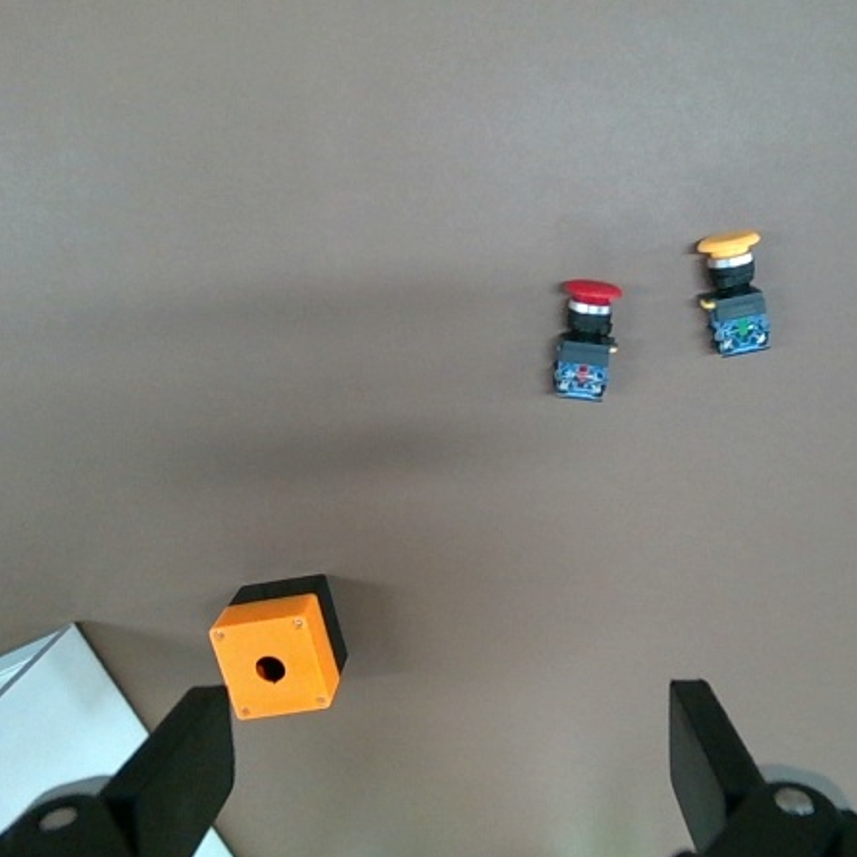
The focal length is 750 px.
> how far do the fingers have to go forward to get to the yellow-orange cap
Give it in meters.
0.327
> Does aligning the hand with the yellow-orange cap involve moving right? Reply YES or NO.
YES
